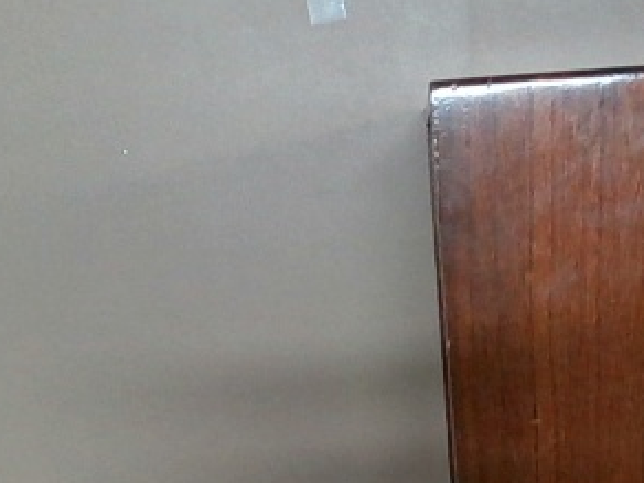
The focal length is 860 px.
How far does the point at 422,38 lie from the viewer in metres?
0.57

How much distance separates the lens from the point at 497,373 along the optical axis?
0.37 meters

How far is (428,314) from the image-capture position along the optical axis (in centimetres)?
58.1

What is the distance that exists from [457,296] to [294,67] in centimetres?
26.1

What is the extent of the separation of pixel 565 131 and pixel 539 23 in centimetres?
22.4

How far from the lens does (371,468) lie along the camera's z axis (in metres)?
0.59

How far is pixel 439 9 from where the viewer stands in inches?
22.18

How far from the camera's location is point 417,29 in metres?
0.57

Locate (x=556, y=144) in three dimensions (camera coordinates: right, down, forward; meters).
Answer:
(0.100, -0.041, 0.359)

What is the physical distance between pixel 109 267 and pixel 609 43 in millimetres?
367

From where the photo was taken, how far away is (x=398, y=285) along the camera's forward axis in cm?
58.2

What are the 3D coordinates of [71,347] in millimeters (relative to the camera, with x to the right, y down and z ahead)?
(-173, 75, 608)

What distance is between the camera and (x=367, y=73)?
0.57 meters

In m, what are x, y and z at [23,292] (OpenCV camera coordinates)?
(-0.205, 0.036, 0.609)

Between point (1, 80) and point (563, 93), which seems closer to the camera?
point (563, 93)

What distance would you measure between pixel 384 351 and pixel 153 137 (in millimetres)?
212

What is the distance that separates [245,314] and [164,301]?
57 millimetres

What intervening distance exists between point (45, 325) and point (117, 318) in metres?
0.05

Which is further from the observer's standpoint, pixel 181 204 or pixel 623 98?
pixel 181 204

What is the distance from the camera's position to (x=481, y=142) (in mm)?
362

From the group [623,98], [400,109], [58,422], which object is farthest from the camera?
[58,422]

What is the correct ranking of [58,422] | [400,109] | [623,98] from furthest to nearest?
[58,422], [400,109], [623,98]
